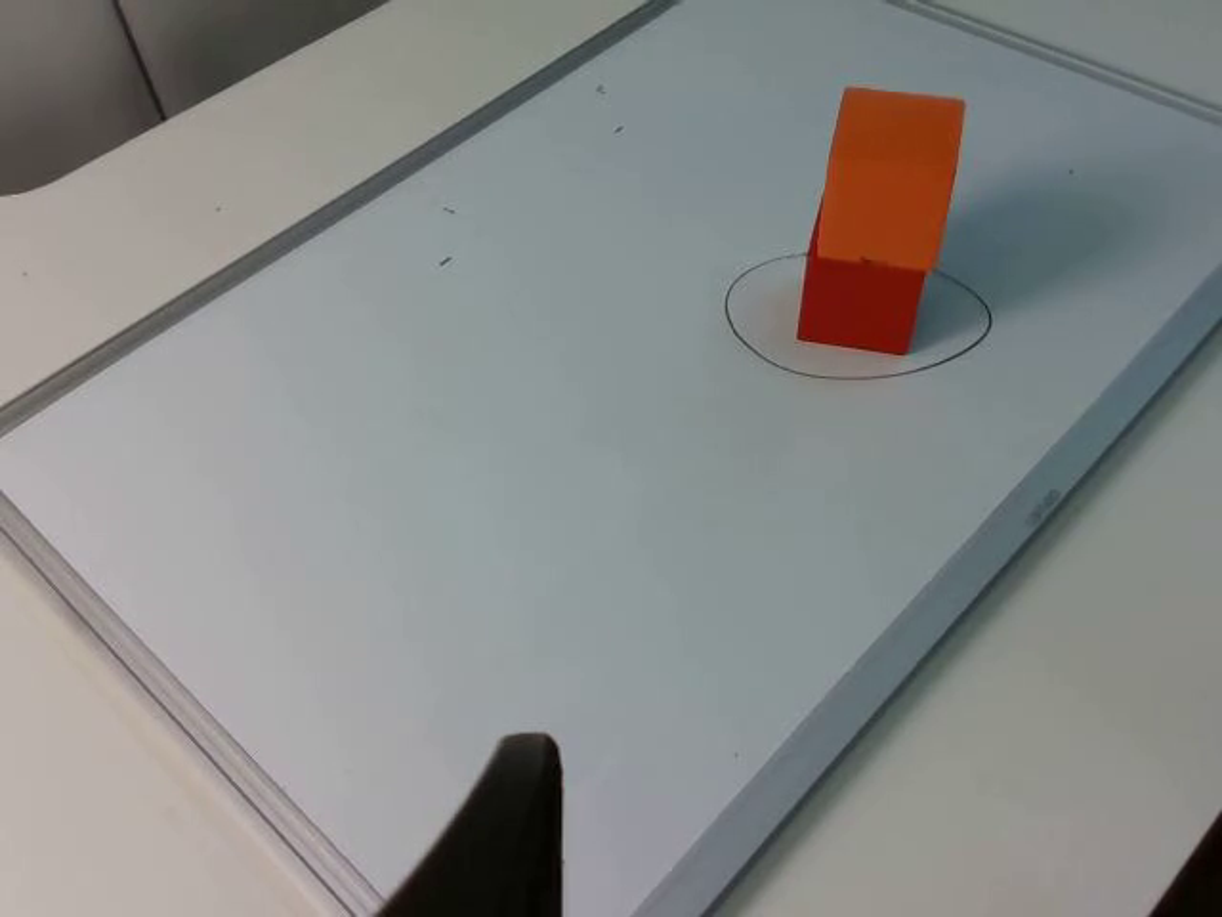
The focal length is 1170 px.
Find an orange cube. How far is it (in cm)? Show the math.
Location: (896, 167)
Opposite edges: (854, 348), (906, 94)
Apparent size = √((906 − 854)² + (348 − 94)²) = 259 px
True size ≈ 11.1 cm
Depth = focal length × true size / apparent size = 1170 × 11.1 / 259 = 50.1 cm
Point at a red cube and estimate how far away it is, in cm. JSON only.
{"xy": [860, 306], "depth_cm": 51.4}
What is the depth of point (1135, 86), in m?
0.653
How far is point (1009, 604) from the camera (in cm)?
45.0
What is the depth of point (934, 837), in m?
0.395
